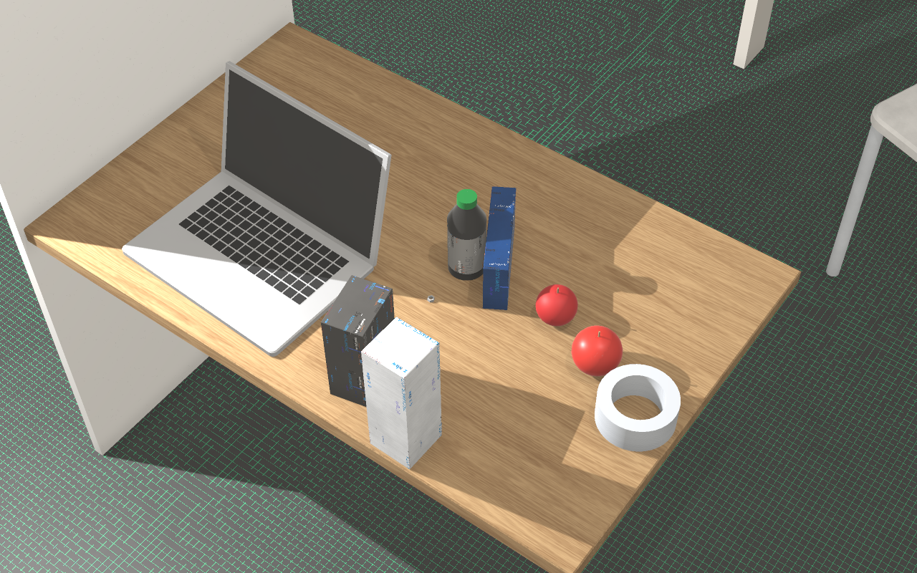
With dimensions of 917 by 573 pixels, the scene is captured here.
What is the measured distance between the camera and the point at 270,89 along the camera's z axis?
201.8 cm

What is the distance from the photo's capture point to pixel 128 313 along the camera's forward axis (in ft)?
8.05

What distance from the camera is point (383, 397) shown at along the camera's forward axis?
1.73 metres

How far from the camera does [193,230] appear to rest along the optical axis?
6.872 feet

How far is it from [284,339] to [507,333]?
0.33 meters

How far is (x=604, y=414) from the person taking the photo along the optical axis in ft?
5.97

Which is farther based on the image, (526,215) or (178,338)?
(178,338)

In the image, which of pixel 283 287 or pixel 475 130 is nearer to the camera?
pixel 283 287

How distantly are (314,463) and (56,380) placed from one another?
0.58 meters

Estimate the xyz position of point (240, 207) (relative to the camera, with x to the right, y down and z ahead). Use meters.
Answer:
(-0.349, -0.127, 2.127)

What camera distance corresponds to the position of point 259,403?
2676mm

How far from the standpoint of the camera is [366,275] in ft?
6.70

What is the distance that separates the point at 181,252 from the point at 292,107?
289mm

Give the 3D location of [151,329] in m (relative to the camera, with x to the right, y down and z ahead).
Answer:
(-0.586, 0.083, 2.539)

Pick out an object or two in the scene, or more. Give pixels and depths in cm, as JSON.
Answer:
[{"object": "laptop", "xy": [272, 218], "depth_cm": 211.1}, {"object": "bottle", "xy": [466, 237], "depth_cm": 196.7}]

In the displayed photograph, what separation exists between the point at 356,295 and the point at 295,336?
19.5 cm

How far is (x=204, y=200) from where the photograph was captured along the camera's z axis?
7.014 ft
